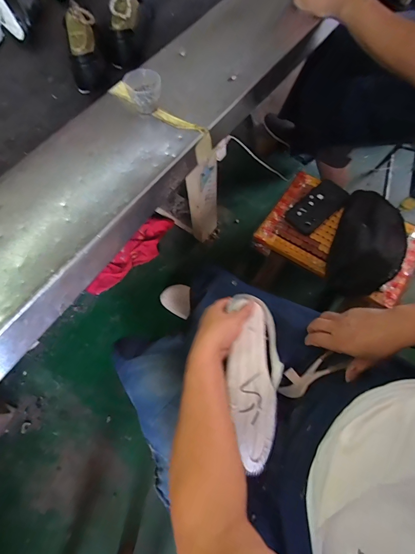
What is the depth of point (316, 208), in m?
0.76
